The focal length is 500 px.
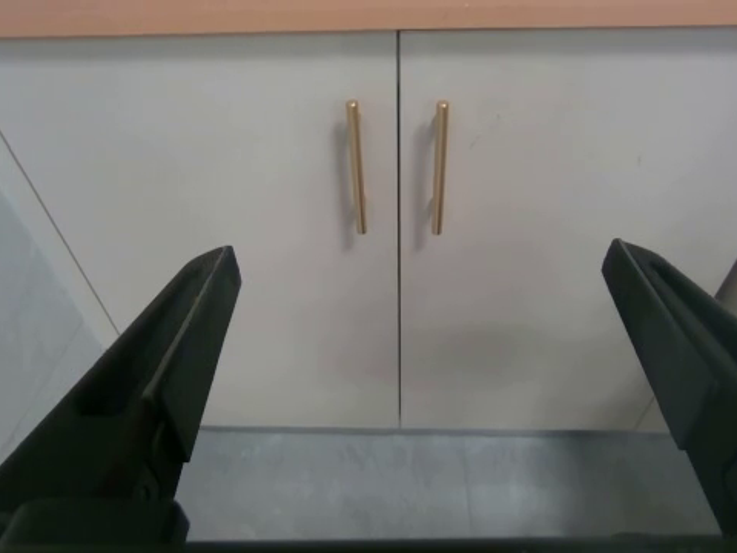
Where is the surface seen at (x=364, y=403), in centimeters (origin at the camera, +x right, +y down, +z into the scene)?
(-0.5, 18.5, 73.4)

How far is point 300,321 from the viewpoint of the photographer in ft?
2.009

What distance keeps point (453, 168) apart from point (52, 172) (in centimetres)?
37.6

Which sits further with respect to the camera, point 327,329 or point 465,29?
point 327,329

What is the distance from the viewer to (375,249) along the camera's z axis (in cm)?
52.8

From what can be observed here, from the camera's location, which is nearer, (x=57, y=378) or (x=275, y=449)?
(x=57, y=378)

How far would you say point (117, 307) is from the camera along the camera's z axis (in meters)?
0.605

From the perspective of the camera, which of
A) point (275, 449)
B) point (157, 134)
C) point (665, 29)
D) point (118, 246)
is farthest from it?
point (275, 449)

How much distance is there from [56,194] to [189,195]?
0.133 meters

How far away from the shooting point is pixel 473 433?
2.880ft

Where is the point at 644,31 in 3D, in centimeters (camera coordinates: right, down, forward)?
(20.9, -18.6, 36.9)

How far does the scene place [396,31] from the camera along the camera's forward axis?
0.378 m

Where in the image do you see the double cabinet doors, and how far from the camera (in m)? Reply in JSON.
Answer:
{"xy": [396, 231], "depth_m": 0.511}

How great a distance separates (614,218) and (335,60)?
31.4 centimetres

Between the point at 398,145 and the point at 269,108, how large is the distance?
11.4 centimetres

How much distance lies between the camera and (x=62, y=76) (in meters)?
0.413

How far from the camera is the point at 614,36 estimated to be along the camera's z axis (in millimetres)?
372

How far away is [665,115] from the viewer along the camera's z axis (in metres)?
0.416
